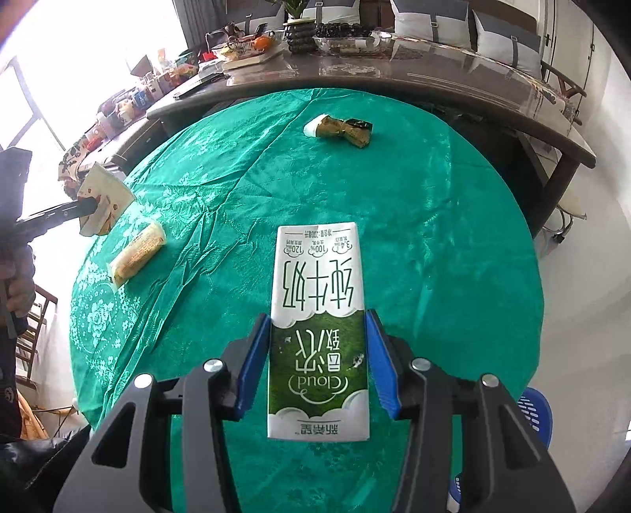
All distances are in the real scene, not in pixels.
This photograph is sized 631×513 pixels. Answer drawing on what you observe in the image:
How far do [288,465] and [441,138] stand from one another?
1.406ft

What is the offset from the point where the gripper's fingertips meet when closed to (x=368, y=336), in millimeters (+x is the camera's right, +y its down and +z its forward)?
(22, -4, -27)

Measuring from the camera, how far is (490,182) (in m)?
0.24

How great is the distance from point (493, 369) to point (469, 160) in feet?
0.89

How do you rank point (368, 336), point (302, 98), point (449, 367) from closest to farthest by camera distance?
point (368, 336), point (449, 367), point (302, 98)

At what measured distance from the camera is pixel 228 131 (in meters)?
0.38

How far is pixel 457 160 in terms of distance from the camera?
26.8 cm

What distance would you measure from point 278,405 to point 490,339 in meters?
0.18

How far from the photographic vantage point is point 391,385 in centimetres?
6.8

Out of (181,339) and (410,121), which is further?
(410,121)

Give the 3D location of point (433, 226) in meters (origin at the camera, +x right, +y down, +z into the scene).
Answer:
(0.118, -0.035, 0.220)

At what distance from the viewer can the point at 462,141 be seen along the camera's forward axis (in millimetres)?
291

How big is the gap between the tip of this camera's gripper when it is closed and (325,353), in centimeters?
3.0

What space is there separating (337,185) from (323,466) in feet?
0.89

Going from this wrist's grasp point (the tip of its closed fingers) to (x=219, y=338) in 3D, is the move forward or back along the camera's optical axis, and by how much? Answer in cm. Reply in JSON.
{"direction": "forward", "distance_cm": 6.0}

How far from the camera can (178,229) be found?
261 millimetres

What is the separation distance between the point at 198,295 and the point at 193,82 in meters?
0.82

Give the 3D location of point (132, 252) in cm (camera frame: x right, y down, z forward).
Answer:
(-21.9, -1.1, 23.1)

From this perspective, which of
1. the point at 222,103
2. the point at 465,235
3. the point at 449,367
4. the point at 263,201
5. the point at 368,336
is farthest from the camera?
the point at 222,103

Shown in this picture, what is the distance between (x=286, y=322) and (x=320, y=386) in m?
0.03

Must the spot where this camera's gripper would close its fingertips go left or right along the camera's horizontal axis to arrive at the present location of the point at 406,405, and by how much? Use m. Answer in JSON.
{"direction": "right", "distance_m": 0.026}

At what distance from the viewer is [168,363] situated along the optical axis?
0.591 ft

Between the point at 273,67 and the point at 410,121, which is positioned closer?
the point at 410,121

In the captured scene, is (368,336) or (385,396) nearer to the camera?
(385,396)

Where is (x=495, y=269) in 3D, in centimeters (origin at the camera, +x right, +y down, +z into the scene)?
(17.4, 0.8, 18.8)

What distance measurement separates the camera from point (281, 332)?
107mm

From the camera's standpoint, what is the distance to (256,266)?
22.1cm
